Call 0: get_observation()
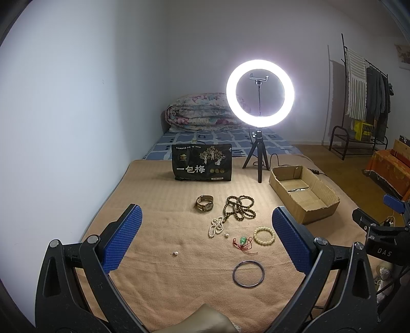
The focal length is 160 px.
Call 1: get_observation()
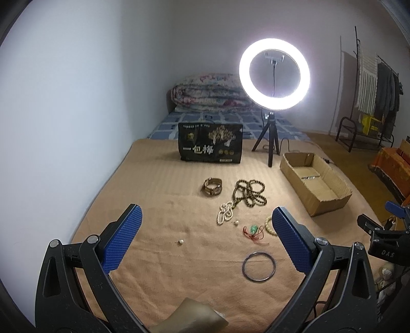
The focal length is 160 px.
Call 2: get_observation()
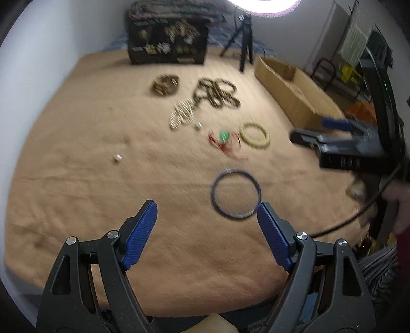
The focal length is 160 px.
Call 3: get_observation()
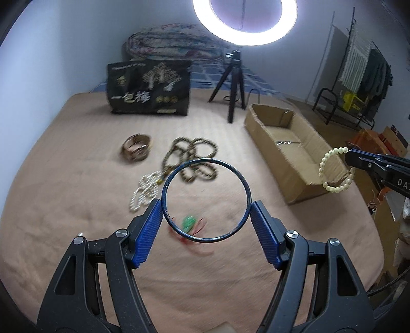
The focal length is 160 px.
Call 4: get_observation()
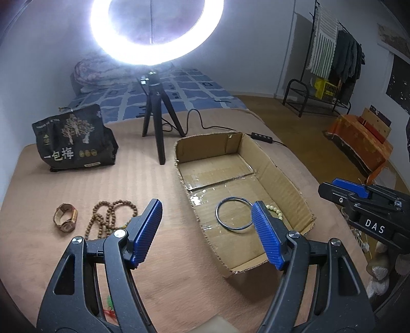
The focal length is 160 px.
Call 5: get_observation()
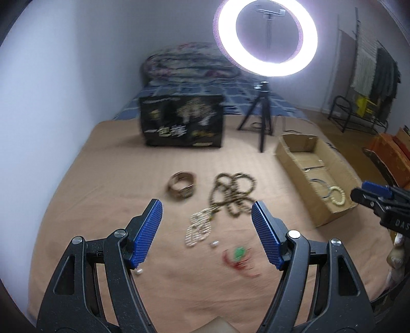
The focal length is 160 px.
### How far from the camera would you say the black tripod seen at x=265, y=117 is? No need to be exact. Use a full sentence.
The black tripod seen at x=265, y=117 appears at a camera distance of 16 inches.

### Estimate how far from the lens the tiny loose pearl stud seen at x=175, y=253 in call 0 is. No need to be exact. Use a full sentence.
In camera coordinates, the tiny loose pearl stud seen at x=175, y=253 in call 0 has a depth of 13 inches.

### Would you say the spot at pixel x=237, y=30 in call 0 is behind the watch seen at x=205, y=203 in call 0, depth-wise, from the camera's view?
yes

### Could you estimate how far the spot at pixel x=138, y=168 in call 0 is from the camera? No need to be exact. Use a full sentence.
The camera is separated from the spot at pixel x=138, y=168 in call 0 by 28 inches.

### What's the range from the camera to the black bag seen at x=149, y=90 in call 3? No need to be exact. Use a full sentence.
The black bag seen at x=149, y=90 in call 3 appears at a camera distance of 14 inches.

